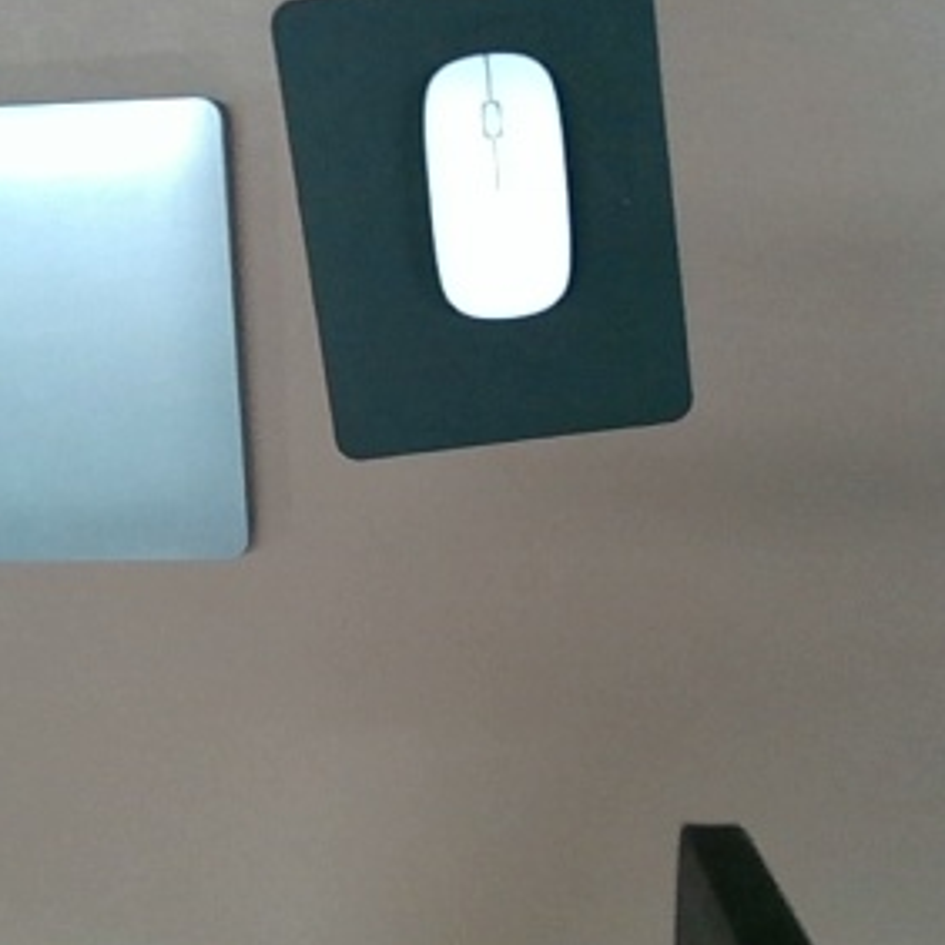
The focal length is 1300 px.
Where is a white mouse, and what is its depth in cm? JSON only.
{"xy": [494, 142], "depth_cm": 55.8}
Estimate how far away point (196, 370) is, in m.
0.596
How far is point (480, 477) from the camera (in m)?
0.607
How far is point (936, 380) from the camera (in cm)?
58.3
